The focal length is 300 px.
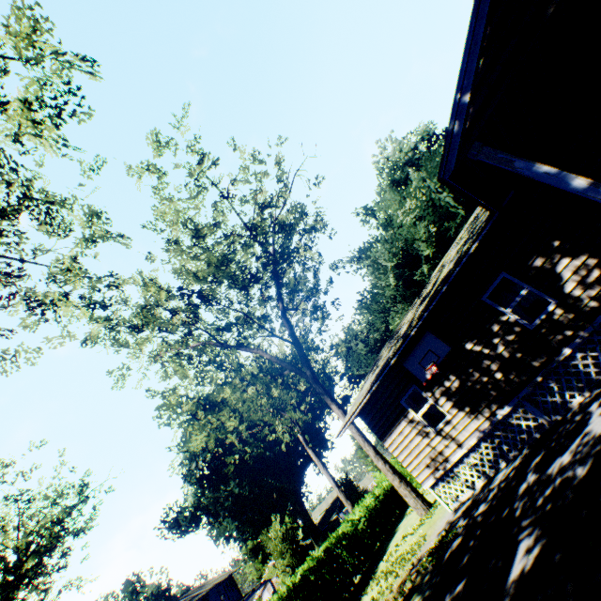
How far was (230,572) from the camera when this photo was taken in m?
40.8

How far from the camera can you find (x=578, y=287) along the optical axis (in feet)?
26.6

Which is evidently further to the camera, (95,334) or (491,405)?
(95,334)

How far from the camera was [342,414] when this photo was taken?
17.2m

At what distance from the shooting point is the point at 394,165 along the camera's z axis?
39.3 meters

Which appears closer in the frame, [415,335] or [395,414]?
[415,335]

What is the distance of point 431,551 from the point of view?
8.89 m

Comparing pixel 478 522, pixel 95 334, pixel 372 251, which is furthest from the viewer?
pixel 372 251

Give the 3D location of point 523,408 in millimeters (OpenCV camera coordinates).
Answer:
(6859, 3307, 9242)

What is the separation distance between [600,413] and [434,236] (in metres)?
24.2

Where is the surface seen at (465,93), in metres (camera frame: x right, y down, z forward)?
(2.62, -3.29, 4.78)

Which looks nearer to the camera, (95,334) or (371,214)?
(95,334)

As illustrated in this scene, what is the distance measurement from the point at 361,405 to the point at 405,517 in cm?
1288

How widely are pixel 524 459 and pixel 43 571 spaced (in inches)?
2022

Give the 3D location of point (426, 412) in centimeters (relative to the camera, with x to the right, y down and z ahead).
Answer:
(640, 568, 1522)

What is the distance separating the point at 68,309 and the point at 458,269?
1791 cm

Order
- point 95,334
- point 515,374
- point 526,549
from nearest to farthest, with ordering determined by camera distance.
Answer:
point 526,549, point 515,374, point 95,334

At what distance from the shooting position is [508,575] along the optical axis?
188 inches

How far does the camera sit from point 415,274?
100 ft

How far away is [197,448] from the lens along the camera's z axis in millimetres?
38781

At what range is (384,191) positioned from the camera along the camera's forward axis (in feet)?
122

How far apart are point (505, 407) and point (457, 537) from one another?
3.98m

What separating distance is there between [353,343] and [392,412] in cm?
4574
